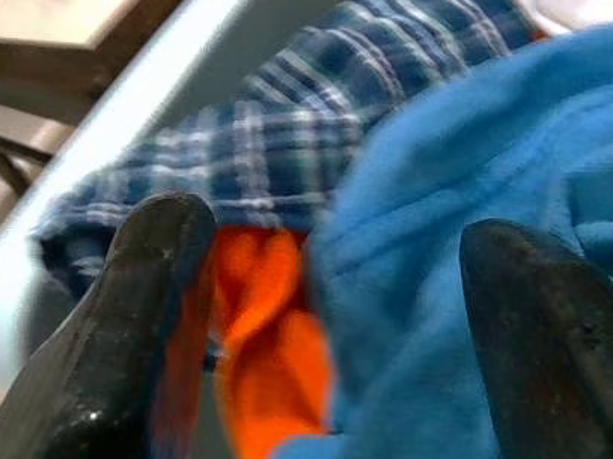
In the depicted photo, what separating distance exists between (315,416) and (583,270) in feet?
0.29

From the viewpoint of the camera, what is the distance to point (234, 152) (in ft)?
0.55

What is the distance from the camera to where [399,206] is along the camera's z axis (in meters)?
0.13

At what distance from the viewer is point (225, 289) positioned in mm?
171

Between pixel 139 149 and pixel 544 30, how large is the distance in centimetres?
12.8

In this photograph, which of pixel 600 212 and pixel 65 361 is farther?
pixel 600 212

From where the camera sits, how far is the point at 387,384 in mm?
119

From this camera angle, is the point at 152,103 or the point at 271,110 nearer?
the point at 271,110

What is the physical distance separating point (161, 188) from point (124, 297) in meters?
0.10

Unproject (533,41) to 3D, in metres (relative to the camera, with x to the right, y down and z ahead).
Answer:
(0.069, -0.057, 0.181)

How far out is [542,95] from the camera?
4.91 inches

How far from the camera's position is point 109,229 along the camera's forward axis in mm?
174

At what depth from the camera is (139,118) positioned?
0.22 metres

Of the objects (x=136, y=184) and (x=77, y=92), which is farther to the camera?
(x=77, y=92)

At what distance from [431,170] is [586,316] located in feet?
0.21

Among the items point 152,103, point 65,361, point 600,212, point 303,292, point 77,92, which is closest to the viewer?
point 65,361

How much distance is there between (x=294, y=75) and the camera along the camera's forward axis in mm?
177

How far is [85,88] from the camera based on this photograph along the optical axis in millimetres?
627

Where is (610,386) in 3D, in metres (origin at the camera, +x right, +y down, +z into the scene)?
(0.030, 0.016, 0.061)

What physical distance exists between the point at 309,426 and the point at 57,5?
2.488ft

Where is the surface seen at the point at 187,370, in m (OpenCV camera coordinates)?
(-0.015, 0.018, 0.079)

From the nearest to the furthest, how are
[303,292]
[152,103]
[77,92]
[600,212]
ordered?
[600,212] < [303,292] < [152,103] < [77,92]

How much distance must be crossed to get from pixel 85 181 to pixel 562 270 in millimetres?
147
